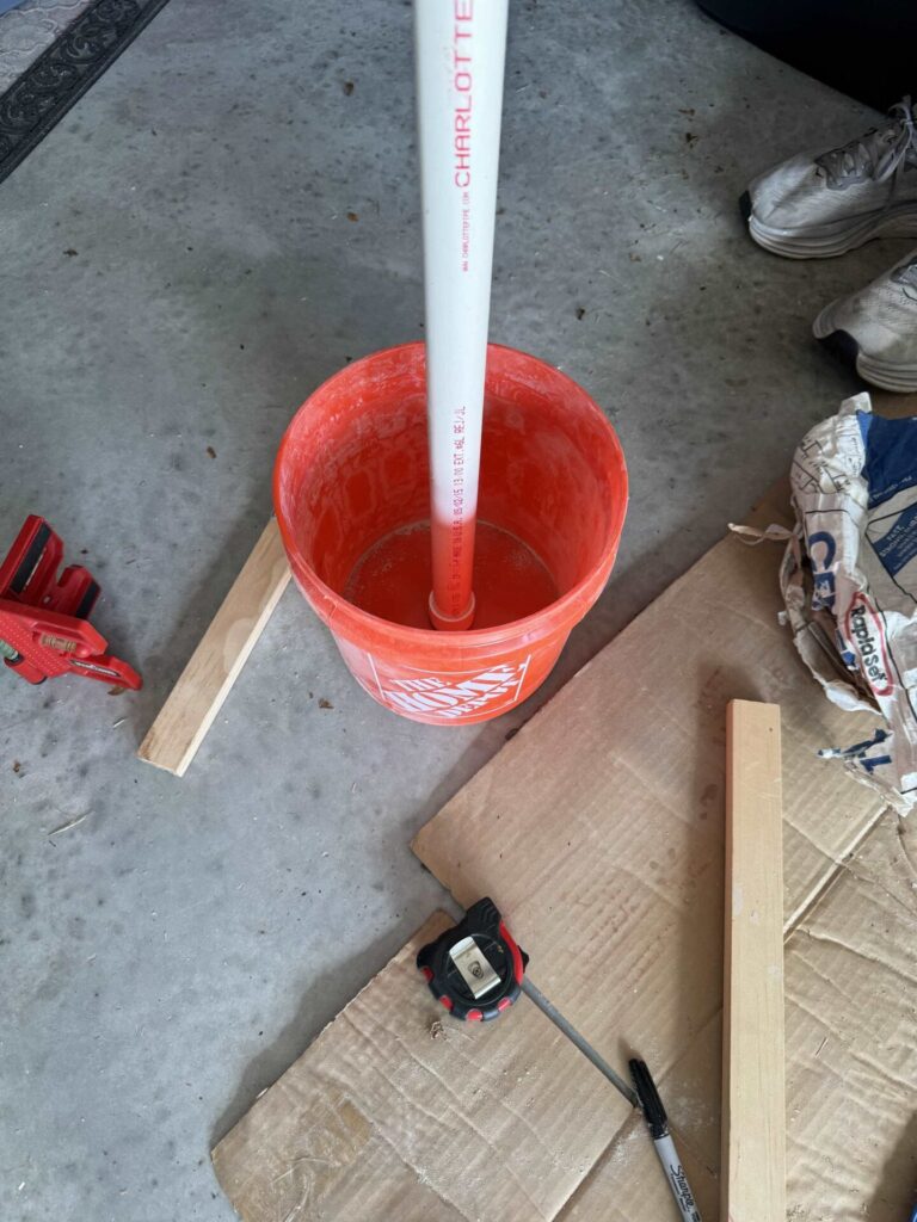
| lens-to-tape measure located at (474,966) distance | 76.3 centimeters. |
| the spot at pixel (388,380) depth value | 74.3 centimeters. |
| the spot at pixel (662,273) distance to camera | 109.7 centimeters. |
| 3D dist the tape measure located at (474,966) to the spot at pixel (662,273) | 69.3 centimeters. |
| the spot at pixel (700,278) camera range | 109.8 centimeters. |
